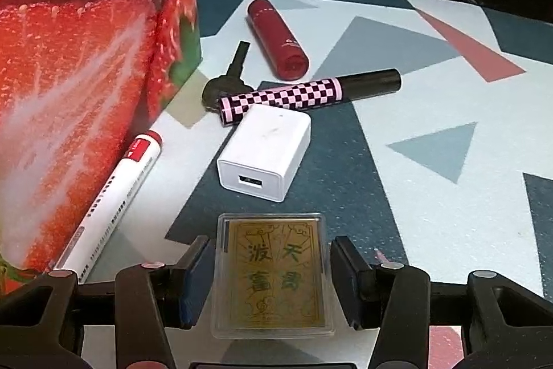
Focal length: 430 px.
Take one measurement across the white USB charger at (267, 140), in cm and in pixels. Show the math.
Actual size ≈ 5.5 cm
Edges: (245, 194), (282, 107)
Apparent size = sqrt((282 - 245)^2 + (194 - 107)^2) = 95 px
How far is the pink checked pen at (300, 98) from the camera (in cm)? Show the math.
Actual size ≈ 13.4 cm
Edges: (214, 112), (401, 82)
Apparent size = sqrt((401 - 214)^2 + (112 - 82)^2) = 189 px
Distance from the camera = focal length * actual size / apparent size = 430 * 13.4 / 189 = 30.5 cm
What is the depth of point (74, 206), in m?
0.20
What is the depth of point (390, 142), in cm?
26.1
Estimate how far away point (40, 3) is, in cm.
15.0
